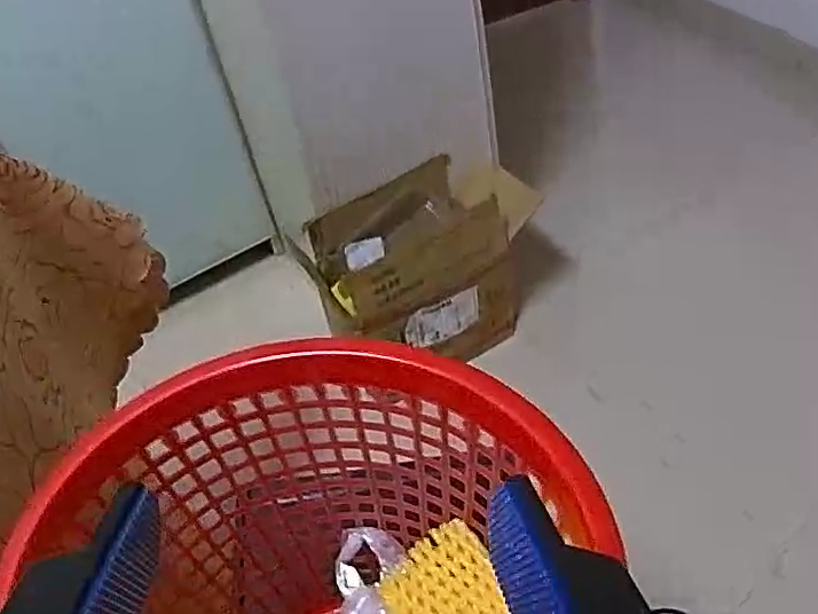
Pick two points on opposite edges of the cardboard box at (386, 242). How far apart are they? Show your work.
True size ≈ 30.5 cm
Edge pixels: (309, 225), (512, 271)
Size in pixels = √((512 − 309)² + (271 − 225)²) = 208 px
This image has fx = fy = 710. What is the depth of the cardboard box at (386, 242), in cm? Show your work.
Distance from the camera = focal length × true size ÷ size in pixels = 710 × 30.5 ÷ 208 = 104.1 cm
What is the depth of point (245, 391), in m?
0.268
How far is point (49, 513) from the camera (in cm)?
23.3
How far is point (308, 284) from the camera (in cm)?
130.1
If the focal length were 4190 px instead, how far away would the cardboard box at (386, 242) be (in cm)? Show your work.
Distance from the camera = focal length × true size ÷ size in pixels = 4190 × 30.5 ÷ 208 = 614.4 cm
